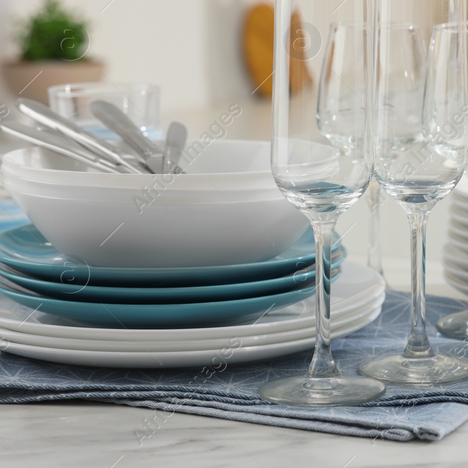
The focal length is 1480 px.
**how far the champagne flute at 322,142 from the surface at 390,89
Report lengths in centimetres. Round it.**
About 5 centimetres.

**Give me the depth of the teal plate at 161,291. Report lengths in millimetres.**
Depth: 862 millimetres.

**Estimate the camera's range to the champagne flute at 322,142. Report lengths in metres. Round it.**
About 0.80 metres from the camera.

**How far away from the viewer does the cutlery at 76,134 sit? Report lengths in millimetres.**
Somewhere near 947 millimetres.

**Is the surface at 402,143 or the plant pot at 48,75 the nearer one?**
The surface at 402,143, it seems.

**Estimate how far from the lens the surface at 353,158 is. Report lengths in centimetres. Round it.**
Close to 80 centimetres.

